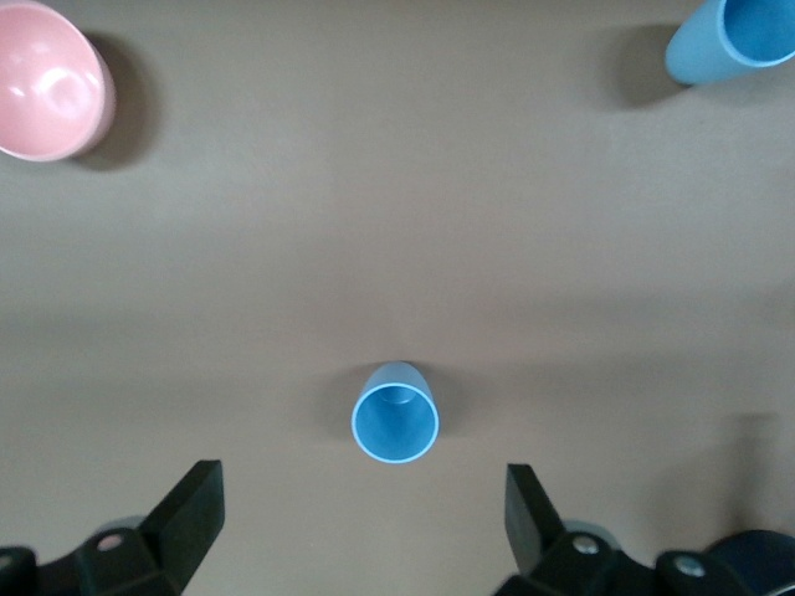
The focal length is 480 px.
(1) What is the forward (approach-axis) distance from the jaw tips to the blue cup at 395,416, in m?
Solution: The blue cup at 395,416 is 0.339 m ahead.
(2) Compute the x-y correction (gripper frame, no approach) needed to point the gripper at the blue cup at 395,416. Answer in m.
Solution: It's 0.009 m to the right and 0.105 m down in the gripper's frame.
